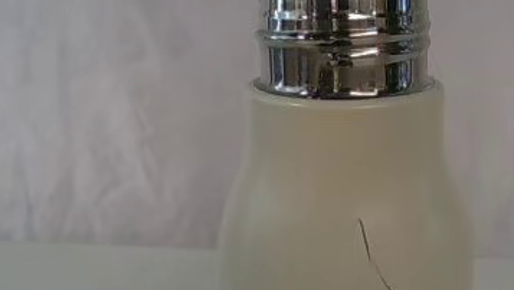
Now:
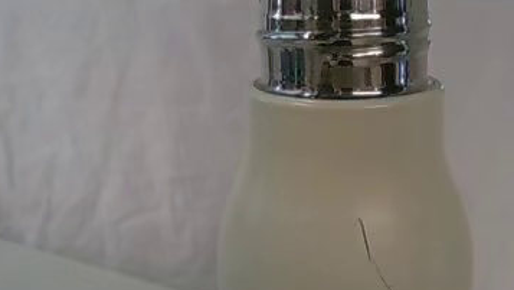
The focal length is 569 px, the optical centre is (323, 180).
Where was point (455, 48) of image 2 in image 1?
out of view
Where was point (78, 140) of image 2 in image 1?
[37, 127]
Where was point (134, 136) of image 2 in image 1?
[90, 109]
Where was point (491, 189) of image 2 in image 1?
[451, 75]
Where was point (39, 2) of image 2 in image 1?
out of view
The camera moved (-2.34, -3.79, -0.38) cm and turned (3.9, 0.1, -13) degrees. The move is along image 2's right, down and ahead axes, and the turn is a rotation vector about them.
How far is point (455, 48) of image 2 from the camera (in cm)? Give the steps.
Match in image 1: out of view, so can't triangulate
Depth ≈ 47.4 cm
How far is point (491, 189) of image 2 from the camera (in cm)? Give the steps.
Match in image 1: (451, 75)
Lens distortion: small
Without the rotation = (451, 75) rotated by (-3.9, -0.1, 13) degrees = (465, 145)
Parallax in y = 145 - 189 = -44 px
Pixels from centre = 145 - 180 = -35 px
Depth = (focal length × move down - pixels from centre × move ahead) / parallax = (569 × (-3.79) - (-35) × (-0.38)) / (-44) = (-2156.51 - 13.3) / (-44) = -2169.81 / (-44) = 49.3 cm
